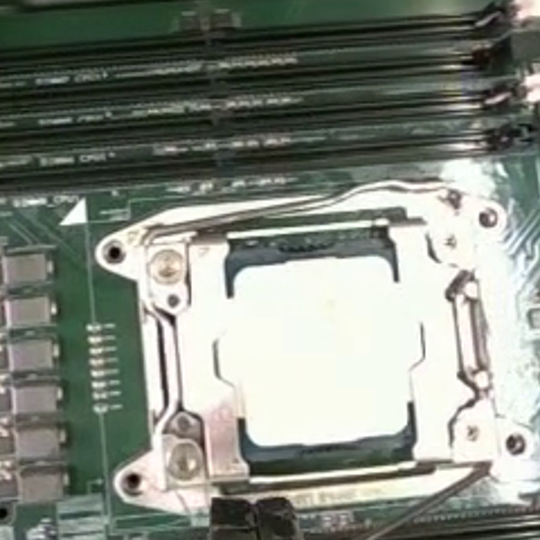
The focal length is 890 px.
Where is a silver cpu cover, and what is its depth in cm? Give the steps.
Position in the image: (313, 325)
Endpoints: (144, 361), (485, 334)
Apparent size = √((485 − 144)² + (361 − 334)²) = 342 px
True size ≈ 8.3 cm
Depth = focal length × true size ÷ apparent size = 890 × 8.3 ÷ 342 = 21.6 cm
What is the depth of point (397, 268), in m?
0.216
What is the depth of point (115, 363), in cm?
21.7
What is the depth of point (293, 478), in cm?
20.9
